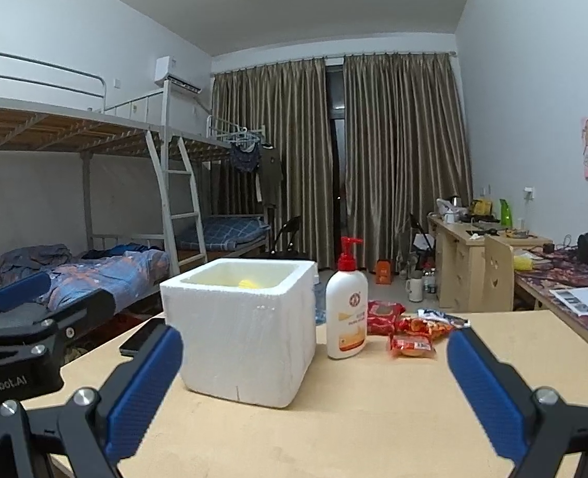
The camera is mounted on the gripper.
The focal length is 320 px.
### Estimate the camera's range to the red pump. Give it in meters.
0.49 m

### please estimate depth for the spot at pixel 550,335
Give it in meters.
0.45 m

